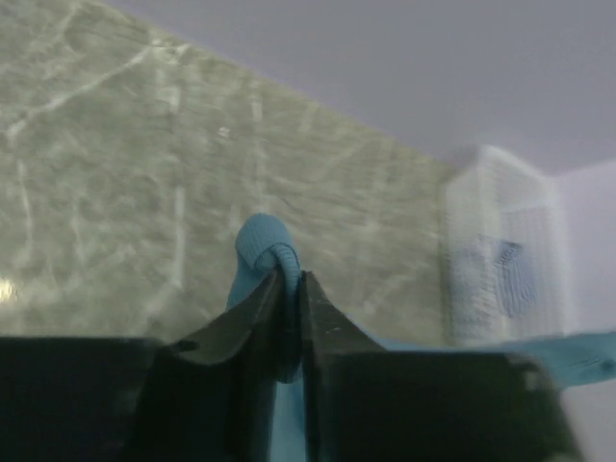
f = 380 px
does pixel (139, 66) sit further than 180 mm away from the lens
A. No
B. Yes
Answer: B
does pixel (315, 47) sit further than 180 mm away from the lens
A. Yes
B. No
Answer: A
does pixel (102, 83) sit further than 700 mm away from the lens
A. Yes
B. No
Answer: B
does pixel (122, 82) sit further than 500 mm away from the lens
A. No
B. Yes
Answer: A
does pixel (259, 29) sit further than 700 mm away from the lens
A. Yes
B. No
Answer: B
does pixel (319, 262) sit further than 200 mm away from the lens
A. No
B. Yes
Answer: B
